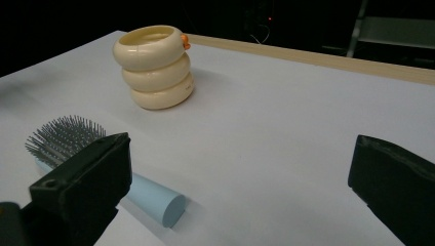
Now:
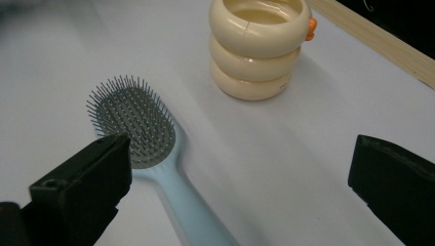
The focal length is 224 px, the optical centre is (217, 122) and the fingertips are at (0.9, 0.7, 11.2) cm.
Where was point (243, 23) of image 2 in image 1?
[134, 48]
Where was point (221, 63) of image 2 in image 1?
[133, 85]
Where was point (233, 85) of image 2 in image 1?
[150, 99]
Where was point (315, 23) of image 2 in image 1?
[186, 37]
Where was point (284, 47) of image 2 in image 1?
[171, 54]
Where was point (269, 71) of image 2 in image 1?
[171, 76]
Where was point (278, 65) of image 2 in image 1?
[176, 69]
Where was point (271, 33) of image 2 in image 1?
[155, 47]
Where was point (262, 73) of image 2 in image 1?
[166, 80]
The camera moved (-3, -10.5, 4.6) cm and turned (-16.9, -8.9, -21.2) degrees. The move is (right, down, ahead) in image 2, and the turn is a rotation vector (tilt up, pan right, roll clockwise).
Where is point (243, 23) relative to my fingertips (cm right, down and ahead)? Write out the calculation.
Match in image 1: (134, 48)
Lens distortion: small
With the camera's turn undone = (134, 48) rotated by (16.9, 8.9, 21.2) degrees = (210, -54)
Shift in y = -54 − 23 = -77 px
Pixels from centre = -54 − 122 = -176 px
Depth = (focal length × move down − pixels from centre × move ahead) ÷ shift = (224 × (-10.5) − (-176) × 4.6) ÷ (-77) = (-2352 − (-809.6)) ÷ (-77) = -1542.4 ÷ (-77) = 20.0 cm
Right of the camera ≈ 2.4 cm
Down from the camera ≈ -9.0 cm
From the fingertips = (right, down, depth) − fingertips = (2.4, -9.0, 20.0) − (0.9, 0.7, 11.2) = (1.5, -9.7, 8.8) cm
Is that point where the fingertips would close? no
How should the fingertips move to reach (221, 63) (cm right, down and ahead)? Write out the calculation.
Match in image 1: (133, 85)
Lens distortion: small
With the camera's turn undone = (133, 85) rotated by (16.9, 8.9, 21.2) degrees = (196, -9)
Shift in y = -9 − 63 = -72 px
Pixels from centre = -9 − 122 = -131 px
Depth = (focal length × move down − pixels from centre × move ahead) ÷ shift = (224 × (-10.5) − (-131) × 4.6) ÷ (-72) = (-2352 − (-602.6)) ÷ (-72) = -1749.4 ÷ (-72) = 24.3 cm
Right of the camera = (x − centre x) × depth ÷ focal length = (221 − 217) × 24.3 ÷ 224 = 0.4 cm
Down from the camera = (y − centre y) × depth ÷ focal length = (63 − 122) × 24.3 ÷ 224 = -6.4 cm
From the fingertips = (right, down, depth) − fingertips = (0.4, -6.4, 24.3) − (0.9, 0.7, 11.2) = (-0.5, -7.1, 13.1) cm
Is that point where the fingertips would close? no
